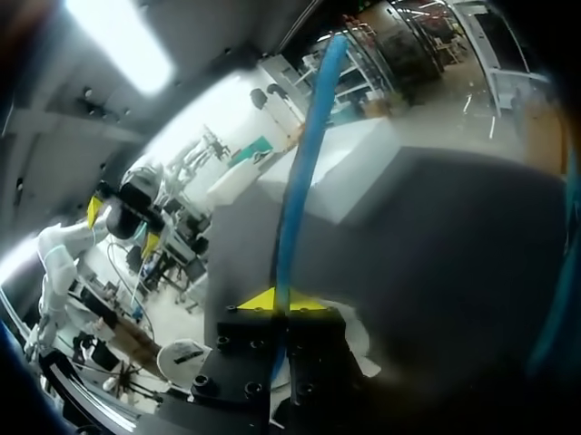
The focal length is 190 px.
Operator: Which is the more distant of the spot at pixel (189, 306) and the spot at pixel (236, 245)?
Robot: The spot at pixel (189, 306)
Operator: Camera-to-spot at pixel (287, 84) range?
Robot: 4103 mm
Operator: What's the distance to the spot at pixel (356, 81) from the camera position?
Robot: 2727 mm
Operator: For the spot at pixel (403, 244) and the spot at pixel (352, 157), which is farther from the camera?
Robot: The spot at pixel (352, 157)
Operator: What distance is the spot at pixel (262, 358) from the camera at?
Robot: 60 mm
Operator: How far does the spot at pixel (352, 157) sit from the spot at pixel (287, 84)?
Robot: 5028 mm
